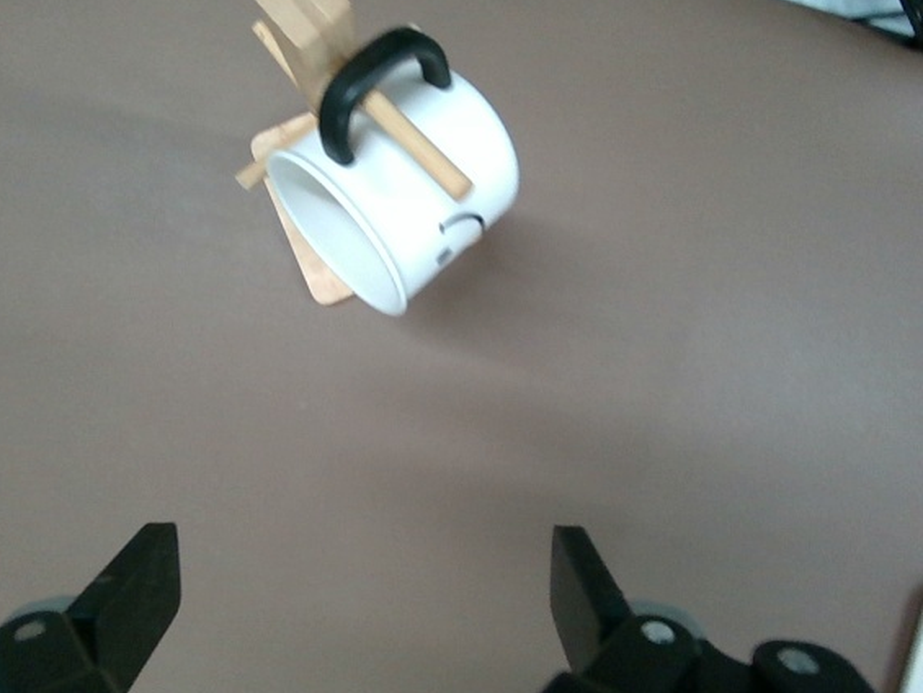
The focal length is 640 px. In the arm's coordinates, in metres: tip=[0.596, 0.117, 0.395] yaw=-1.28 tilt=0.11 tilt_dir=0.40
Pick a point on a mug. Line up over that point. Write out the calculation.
Mug: pixel (379, 223)
Spot straight below the gripper: (401, 402)
Gap right in the picture: about 0.001 m
Gap up in the picture: about 0.105 m
Picture right, in the arm's axes = (cos(yaw), sin(yaw)) = (cos(-1.28), sin(-1.28)) = (0.287, -0.958)
Picture up, in the arm's axes = (-sin(yaw), cos(yaw)) = (0.958, 0.287)
Move = gap right * picture right + gap up * picture up = 0.001 * (0.287, -0.958) + 0.105 * (0.958, 0.287) = (0.101, 0.029) m
Goal = tip + move = (0.596, 0.117) + (0.101, 0.029) = (0.697, 0.146) m
Distance to move = sqrt(0.101^2 + 0.029^2) = 0.105 m
Lined up before moving (within 0.02 m)? 0.105 >= 0.02, so no
